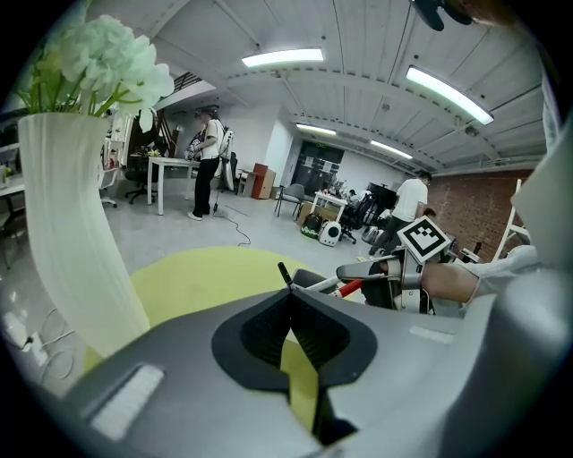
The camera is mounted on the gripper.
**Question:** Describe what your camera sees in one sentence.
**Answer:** A wide-angle view of an open office or workshop with a yellow-green round surface, a tall pale vase of flowers on the left, a black-fingered gripper in front, and people standing among desks and chairs in the background.

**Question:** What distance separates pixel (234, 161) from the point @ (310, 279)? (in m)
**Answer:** 3.67 meters

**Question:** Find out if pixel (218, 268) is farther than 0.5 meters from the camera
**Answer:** nope

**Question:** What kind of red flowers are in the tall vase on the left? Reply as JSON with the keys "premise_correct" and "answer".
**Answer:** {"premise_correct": false, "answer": "The flowers in the vase are not red; they are white or very pale, with green stems."}

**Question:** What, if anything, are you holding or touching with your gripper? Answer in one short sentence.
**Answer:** There doesn't appear to be anything held in my gripper.

